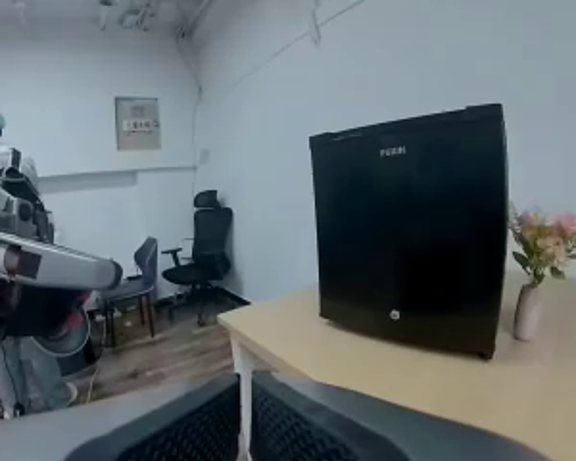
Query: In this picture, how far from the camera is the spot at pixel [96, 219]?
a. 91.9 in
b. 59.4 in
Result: a
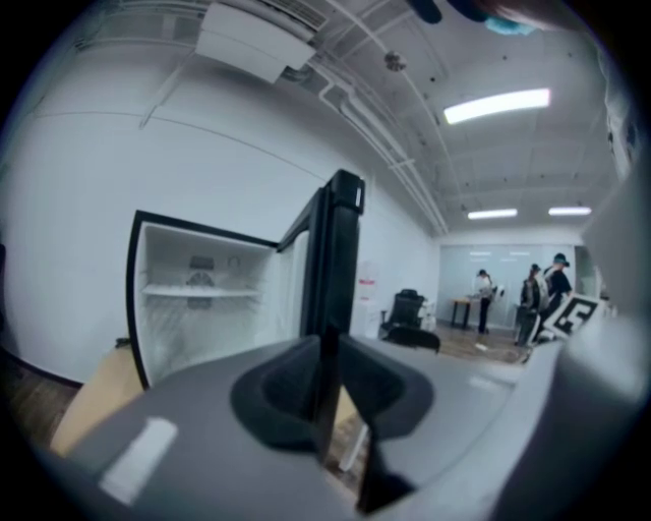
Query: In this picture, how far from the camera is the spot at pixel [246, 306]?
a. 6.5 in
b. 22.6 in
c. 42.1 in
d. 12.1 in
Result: b
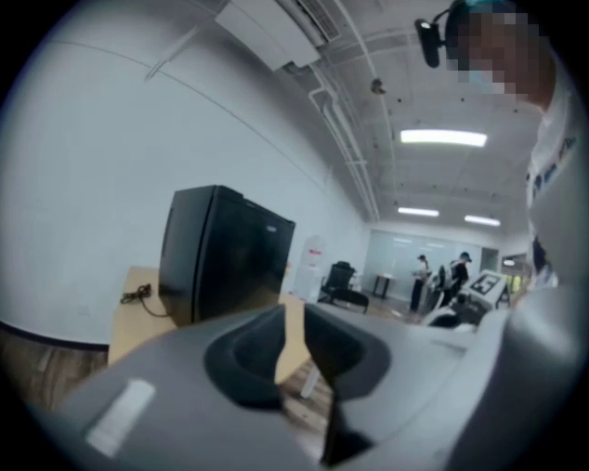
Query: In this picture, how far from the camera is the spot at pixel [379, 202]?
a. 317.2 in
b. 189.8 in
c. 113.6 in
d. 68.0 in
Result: b
